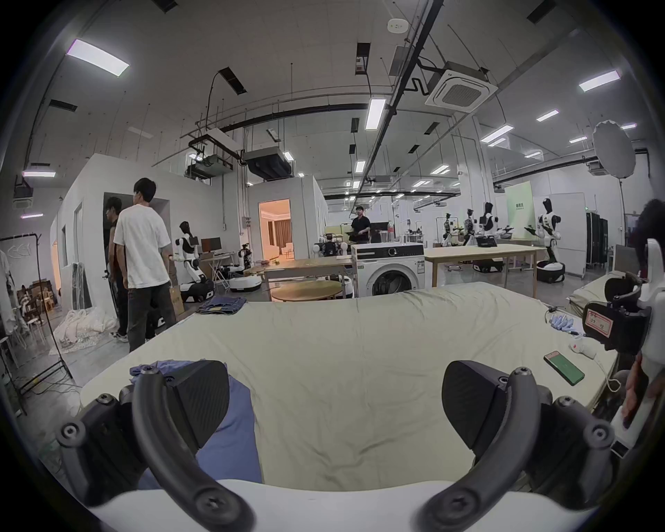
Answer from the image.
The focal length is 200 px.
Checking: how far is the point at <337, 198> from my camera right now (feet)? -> 26.4
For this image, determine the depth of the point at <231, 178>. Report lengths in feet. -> 17.9
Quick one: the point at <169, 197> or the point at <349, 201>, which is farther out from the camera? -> point at <349, 201>
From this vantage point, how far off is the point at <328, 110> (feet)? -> 10.9
